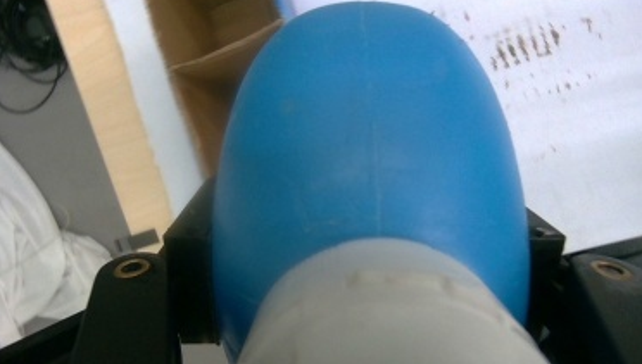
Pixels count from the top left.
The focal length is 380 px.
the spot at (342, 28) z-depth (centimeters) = 7.8
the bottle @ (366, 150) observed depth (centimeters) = 6.9
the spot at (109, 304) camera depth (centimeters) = 6.1
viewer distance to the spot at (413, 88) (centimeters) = 7.4
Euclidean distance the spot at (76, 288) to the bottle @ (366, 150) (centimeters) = 148.6
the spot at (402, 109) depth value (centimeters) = 7.2
